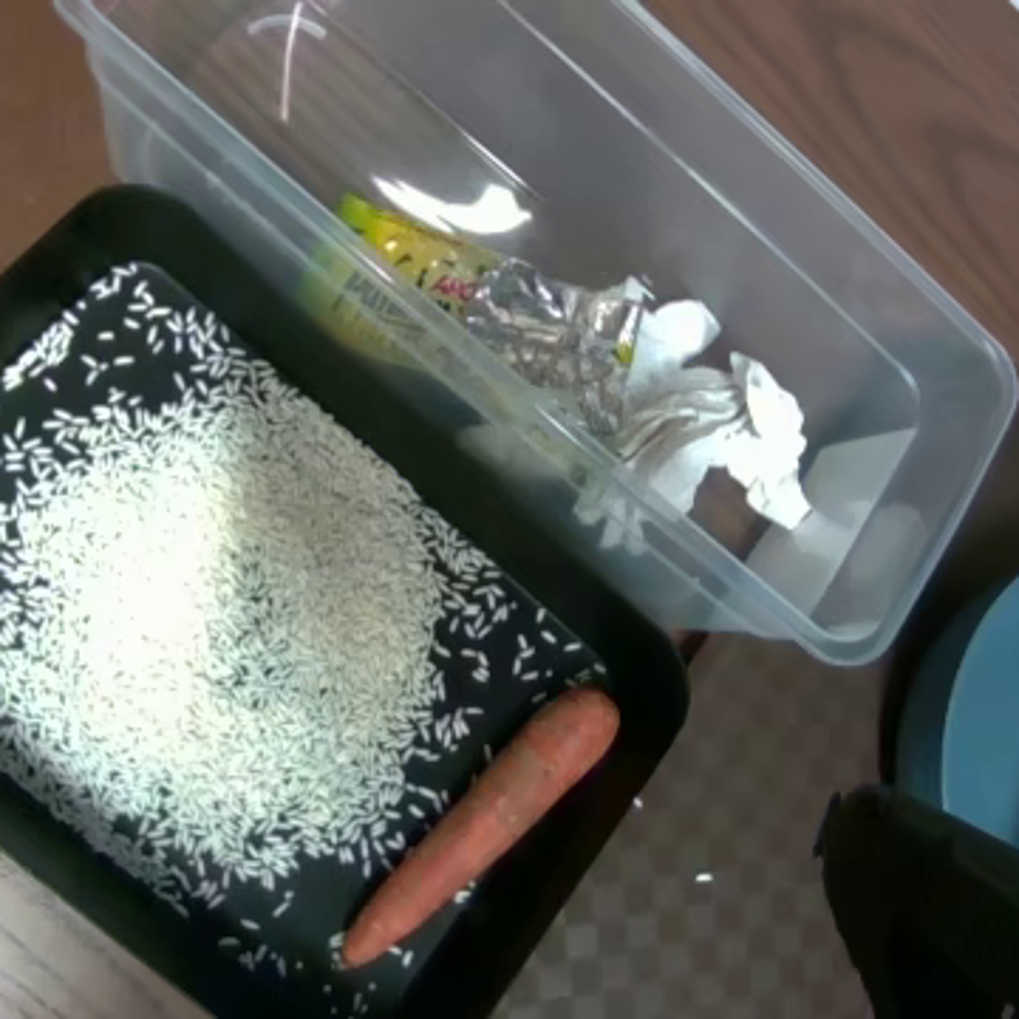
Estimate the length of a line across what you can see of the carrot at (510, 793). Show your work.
Actual size ≈ 12.8 cm
Edges: (343, 960), (608, 696)
Apparent size = sqrt((608 - 343)^2 + (960 - 696)^2) = 374 px
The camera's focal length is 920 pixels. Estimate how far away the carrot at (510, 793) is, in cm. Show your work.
Depth = focal length * actual size / apparent size = 920 * 12.8 / 374 = 31.5 cm
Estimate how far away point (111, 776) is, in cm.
30.8
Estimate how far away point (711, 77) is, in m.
0.295
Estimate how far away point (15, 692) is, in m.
0.304
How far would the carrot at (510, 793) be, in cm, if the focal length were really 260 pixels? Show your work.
Depth = focal length * actual size / apparent size = 260 * 12.8 / 374 = 8.9 cm
